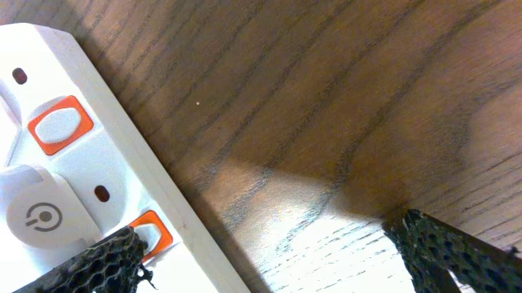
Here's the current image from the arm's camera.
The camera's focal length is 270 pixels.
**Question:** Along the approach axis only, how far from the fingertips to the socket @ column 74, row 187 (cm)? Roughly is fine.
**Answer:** 1 centimetre forward.

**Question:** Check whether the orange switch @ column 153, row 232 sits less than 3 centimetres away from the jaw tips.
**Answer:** No

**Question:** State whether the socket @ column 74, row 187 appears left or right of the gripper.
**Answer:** Left, no doubt.

